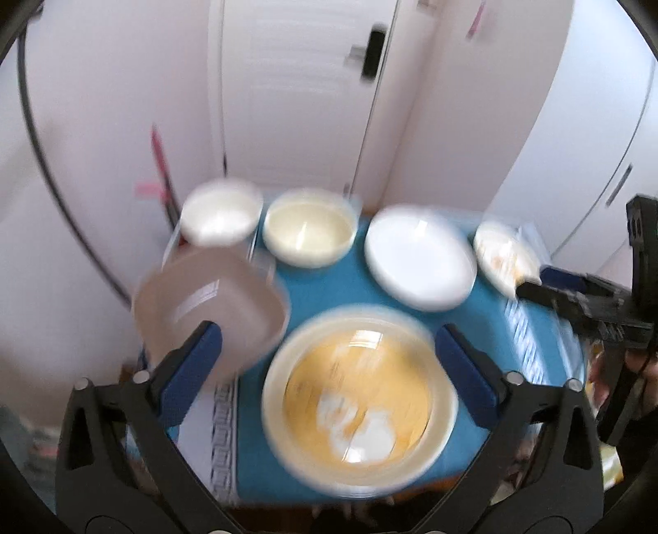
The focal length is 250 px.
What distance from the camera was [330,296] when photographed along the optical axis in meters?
0.310

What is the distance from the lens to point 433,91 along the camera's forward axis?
729 mm

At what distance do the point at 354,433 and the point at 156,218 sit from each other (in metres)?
0.823

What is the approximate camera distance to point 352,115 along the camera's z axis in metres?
0.962

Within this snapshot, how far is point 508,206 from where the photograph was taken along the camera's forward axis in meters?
0.498

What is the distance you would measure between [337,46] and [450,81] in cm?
45.2

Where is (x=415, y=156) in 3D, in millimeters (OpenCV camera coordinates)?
(363, -440, 927)

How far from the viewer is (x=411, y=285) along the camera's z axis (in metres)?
0.315

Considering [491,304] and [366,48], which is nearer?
[491,304]

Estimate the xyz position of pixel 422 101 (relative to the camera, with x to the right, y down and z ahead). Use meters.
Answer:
(0.389, -0.663, 0.823)

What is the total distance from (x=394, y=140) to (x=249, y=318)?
110.1 cm

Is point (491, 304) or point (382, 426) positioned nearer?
point (382, 426)

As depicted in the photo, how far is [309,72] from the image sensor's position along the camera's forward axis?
2.612 ft

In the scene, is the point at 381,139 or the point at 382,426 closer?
the point at 382,426

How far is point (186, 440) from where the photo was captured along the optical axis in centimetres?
17.7

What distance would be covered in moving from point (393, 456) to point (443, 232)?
322mm

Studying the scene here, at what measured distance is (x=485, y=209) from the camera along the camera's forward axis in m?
0.521

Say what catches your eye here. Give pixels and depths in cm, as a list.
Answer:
- cream bowl (310, 232): 34.8 cm
- white bowl (222, 215): 35.1 cm
- door (296, 90): 85.8 cm
- patterned plate (503, 256): 37.5 cm
- white plate (420, 256): 34.5 cm
- beige square dish (210, 304): 26.2 cm
